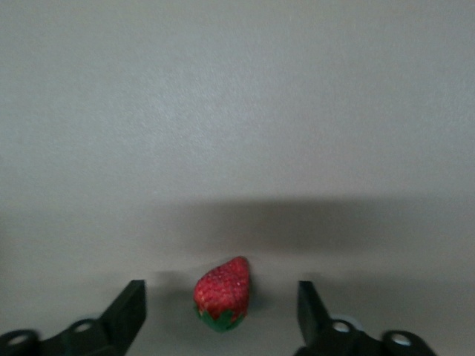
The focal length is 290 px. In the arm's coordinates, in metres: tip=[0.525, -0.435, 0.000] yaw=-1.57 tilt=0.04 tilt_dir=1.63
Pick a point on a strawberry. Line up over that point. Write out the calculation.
Strawberry: at (221, 291)
Where the gripper would land: (221, 289)
Offset right in the image ~ 0.002 m
Offset up in the image ~ 0.008 m
Image right, in the arm's axes = (cos(yaw), sin(yaw)) = (cos(-1.57), sin(-1.57)) = (0.001, -1.000)
Image up, in the arm's axes = (-sin(yaw), cos(yaw)) = (1.000, 0.001)
Move = offset right * image right + offset up * image up = 0.002 * (0.001, -1.000) + 0.008 * (1.000, 0.001) = (0.008, -0.002) m
New position = tip + move = (0.525, -0.435) + (0.008, -0.002) = (0.533, -0.437) m
Length of the move = sqrt(0.008**2 + (-0.002)**2) = 0.008 m
Lined up before the move (within 0.02 m)? 0.008 < 0.02, so yes
